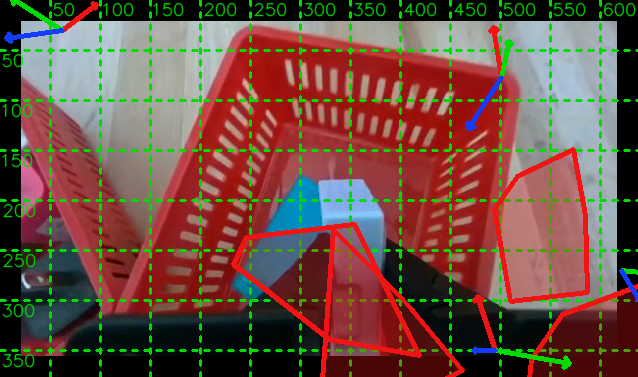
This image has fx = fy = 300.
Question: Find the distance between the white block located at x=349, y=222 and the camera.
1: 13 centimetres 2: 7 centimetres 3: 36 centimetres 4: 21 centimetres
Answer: 2

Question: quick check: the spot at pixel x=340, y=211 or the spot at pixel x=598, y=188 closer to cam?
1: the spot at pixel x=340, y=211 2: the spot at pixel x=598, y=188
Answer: 1

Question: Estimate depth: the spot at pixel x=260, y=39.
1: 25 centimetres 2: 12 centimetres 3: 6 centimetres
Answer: 2

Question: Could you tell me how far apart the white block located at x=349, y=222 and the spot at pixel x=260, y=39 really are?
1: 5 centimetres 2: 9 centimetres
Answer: 2

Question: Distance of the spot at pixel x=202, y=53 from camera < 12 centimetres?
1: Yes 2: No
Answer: 2

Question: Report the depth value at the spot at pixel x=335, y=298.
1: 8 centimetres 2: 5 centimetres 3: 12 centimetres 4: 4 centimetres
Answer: 1

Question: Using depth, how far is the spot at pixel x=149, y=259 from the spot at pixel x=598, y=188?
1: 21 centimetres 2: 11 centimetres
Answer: 1

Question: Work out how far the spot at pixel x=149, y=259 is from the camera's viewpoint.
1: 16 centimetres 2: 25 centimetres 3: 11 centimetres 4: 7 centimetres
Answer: 3

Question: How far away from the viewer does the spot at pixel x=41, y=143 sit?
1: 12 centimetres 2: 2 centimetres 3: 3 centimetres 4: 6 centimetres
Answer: 1

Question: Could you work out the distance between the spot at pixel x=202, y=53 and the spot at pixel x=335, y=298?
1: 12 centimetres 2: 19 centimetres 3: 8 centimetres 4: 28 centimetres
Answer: 2

